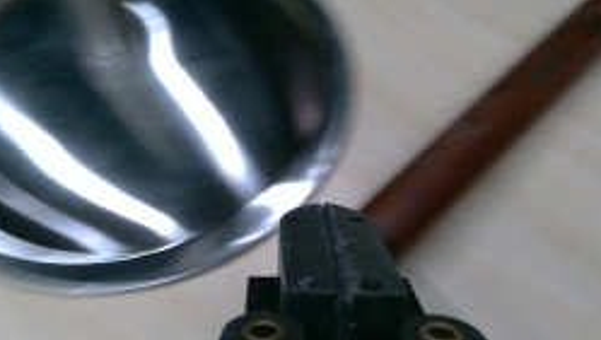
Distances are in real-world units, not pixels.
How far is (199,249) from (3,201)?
6.0 cm

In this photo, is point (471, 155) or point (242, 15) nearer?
point (471, 155)

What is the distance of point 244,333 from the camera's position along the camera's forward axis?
6.7 centimetres

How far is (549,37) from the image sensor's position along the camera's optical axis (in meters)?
0.182

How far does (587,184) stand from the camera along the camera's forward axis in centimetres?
16.2

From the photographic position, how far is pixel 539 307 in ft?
0.464

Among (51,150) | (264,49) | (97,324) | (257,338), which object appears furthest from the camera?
(264,49)

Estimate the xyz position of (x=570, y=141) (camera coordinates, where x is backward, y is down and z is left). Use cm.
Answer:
(-17.0, -0.9, -8.4)

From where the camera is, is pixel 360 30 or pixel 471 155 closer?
pixel 471 155

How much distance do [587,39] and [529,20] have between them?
0.94 inches

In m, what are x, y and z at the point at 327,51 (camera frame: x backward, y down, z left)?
(-0.182, -0.040, -0.009)

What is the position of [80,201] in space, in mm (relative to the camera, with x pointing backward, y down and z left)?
(-149, 9, 64)

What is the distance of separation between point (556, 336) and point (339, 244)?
3.38 inches

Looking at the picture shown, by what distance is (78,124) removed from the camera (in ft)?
0.522

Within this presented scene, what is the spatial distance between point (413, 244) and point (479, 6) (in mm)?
101

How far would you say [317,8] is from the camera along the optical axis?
19.3 cm

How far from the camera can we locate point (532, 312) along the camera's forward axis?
141 mm

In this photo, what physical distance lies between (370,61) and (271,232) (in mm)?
73

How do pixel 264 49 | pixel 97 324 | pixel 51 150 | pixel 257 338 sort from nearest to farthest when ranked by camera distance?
pixel 257 338
pixel 97 324
pixel 51 150
pixel 264 49

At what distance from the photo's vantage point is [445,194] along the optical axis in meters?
0.152

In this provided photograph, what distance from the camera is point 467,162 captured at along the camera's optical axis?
0.156 metres

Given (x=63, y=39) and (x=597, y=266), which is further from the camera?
(x=63, y=39)
